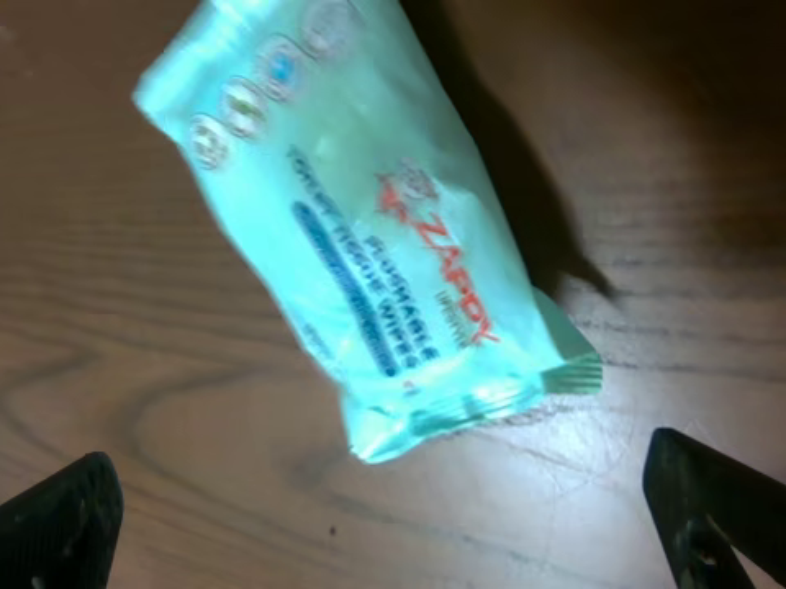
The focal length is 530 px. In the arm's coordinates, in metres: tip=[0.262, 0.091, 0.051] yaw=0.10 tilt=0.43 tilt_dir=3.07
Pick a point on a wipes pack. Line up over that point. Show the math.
Wipes pack: at (292, 92)
Where the gripper would land: (430, 392)
Offset right in the picture ~ -0.033 m
Offset up in the picture ~ 0.067 m
Picture right, in the arm's axes = (cos(yaw), sin(yaw)) = (cos(0.10), sin(0.10)) = (0.995, 0.100)
Picture up, in the arm's axes = (-sin(yaw), cos(yaw)) = (-0.100, 0.995)
Move = offset right * picture right + offset up * picture up = -0.033 * (0.995, 0.100) + 0.067 * (-0.100, 0.995) = (-0.040, 0.063) m
New position = tip + move = (0.262, 0.091) + (-0.040, 0.063) = (0.222, 0.154) m
Distance to move = sqrt((-0.040)**2 + 0.063**2) = 0.075 m
Lined up before the move (within 0.02 m)? 0.075 >= 0.02, so no
